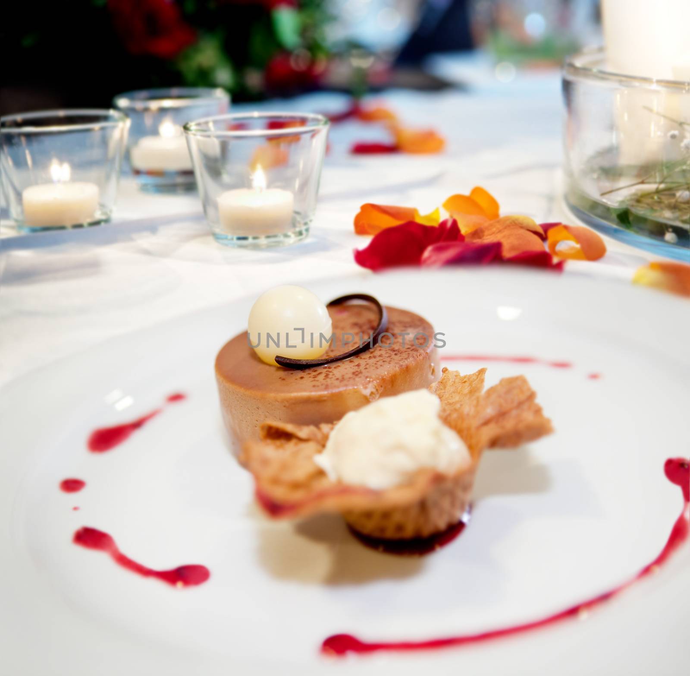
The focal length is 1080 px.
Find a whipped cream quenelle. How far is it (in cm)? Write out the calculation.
Location: (393, 442)
Edge pixels: (314, 457), (453, 431)
Size in pixels = sqrt((453 - 314)**2 + (457 - 431)**2) = 141 px
True size ~ 4.1 cm
Depth = focal length * true size / size in pixels = 1080 * 4.1 / 141 = 31.4 cm
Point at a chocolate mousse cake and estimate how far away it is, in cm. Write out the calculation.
Location: (329, 380)
Edge pixels: (221, 402), (433, 342)
Size in pixels = sqrt((433 - 221)**2 + (402 - 342)**2) = 220 px
True size ~ 7.6 cm
Depth = focal length * true size / size in pixels = 1080 * 7.6 / 220 = 37.3 cm
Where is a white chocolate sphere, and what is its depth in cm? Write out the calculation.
Location: (288, 324)
Edge pixels: (247, 324), (330, 325)
Size in pixels = sqrt((330 - 247)**2 + (325 - 324)**2) = 83 px
True size ~ 2.9 cm
Depth = focal length * true size / size in pixels = 1080 * 2.9 / 83 = 37.7 cm
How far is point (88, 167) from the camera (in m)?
0.445
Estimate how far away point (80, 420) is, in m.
0.393
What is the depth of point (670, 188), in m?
0.383
